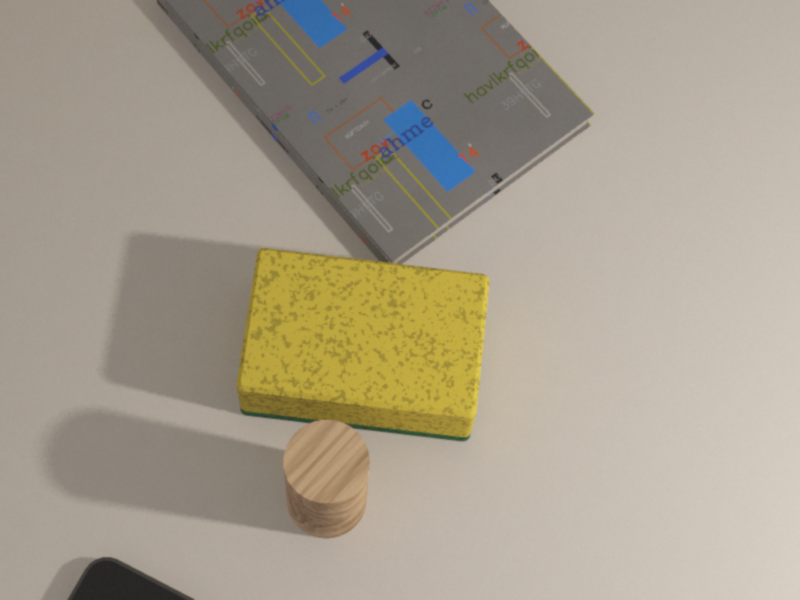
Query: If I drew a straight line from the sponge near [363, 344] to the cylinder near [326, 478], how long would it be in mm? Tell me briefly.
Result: About 74 mm, straight-line.
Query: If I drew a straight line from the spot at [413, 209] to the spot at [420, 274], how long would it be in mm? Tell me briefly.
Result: About 51 mm, straight-line.
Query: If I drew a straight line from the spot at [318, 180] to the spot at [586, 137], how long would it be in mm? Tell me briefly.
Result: About 138 mm, straight-line.
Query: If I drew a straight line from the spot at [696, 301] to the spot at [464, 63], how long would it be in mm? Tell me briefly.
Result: About 165 mm, straight-line.
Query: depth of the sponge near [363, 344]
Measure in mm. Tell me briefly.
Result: About 761 mm from the camera.
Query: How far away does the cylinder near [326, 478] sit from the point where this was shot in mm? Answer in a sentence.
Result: Its depth is about 713 mm.
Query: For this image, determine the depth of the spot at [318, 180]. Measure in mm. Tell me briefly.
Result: 820 mm or so.
